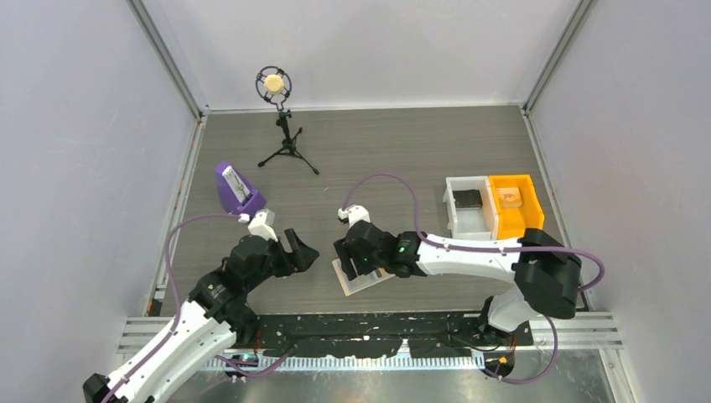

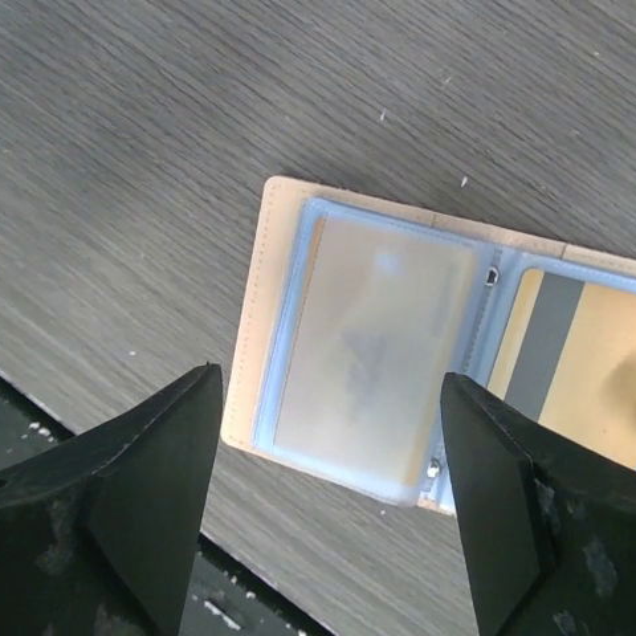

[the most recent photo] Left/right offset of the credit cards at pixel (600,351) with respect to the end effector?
88 mm to the right
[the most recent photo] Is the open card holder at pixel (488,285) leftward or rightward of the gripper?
Right
